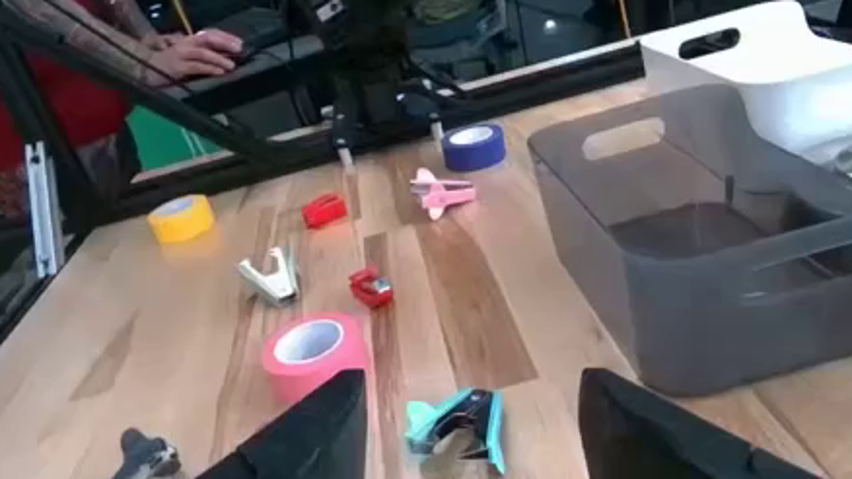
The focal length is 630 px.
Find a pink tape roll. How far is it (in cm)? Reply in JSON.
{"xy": [318, 349], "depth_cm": 38.4}
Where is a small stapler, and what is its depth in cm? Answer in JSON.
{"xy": [469, 411], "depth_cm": 30.6}
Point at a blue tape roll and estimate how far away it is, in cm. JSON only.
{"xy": [473, 147], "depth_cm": 59.5}
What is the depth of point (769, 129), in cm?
40.6
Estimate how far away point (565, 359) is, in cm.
34.2
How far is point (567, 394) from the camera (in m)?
0.321
